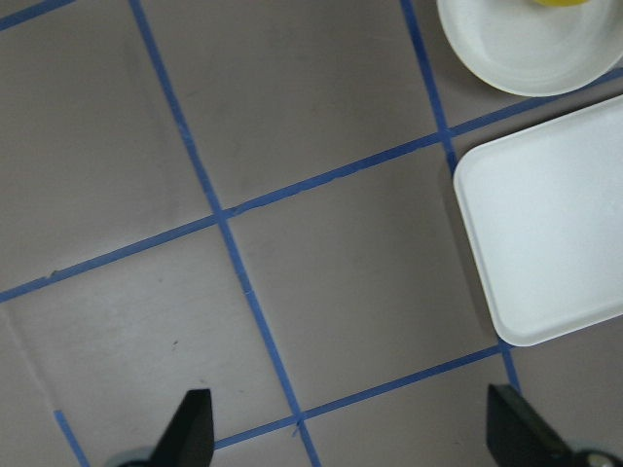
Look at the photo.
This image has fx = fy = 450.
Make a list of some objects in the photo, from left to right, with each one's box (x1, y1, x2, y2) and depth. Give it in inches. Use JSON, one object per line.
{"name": "white round plate", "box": [438, 0, 623, 96], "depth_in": 17.1}
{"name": "white rectangular tray", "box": [454, 96, 623, 345], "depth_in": 18.4}

